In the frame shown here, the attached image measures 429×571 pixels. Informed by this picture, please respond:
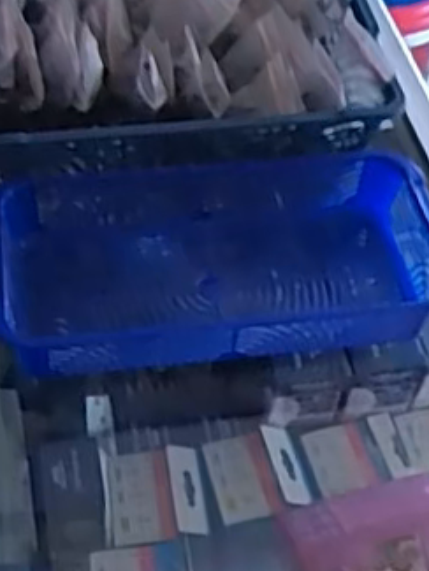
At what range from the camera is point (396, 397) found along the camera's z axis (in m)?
0.691

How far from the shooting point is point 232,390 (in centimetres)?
61.8

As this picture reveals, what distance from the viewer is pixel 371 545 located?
0.608 meters

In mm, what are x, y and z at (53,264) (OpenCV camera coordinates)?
(-107, -14, 650)

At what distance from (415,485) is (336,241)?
16.4cm

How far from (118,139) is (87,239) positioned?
85 mm

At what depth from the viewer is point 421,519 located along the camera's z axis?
0.610 metres

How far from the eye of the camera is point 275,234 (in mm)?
665

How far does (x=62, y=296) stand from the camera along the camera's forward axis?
0.655 m

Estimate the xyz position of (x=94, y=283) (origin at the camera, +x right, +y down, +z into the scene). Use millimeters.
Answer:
(-81, -1, 663)

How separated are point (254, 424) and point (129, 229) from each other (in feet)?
0.543

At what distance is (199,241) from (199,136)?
88 mm

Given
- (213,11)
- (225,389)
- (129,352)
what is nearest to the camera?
(129,352)

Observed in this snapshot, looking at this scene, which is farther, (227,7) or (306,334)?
(227,7)

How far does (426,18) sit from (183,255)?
2.878 ft

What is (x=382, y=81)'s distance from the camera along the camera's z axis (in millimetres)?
629

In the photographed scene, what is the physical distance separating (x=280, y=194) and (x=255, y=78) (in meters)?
0.085

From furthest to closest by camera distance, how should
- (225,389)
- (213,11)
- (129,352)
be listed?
(213,11) > (225,389) > (129,352)

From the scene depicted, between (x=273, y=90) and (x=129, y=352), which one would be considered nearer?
(x=129, y=352)

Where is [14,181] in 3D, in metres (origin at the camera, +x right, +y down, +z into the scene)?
(-0.124, -0.064, 0.602)

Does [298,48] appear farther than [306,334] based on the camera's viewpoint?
Yes

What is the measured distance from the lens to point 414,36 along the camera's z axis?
1396 mm

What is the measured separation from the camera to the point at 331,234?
2.191 ft
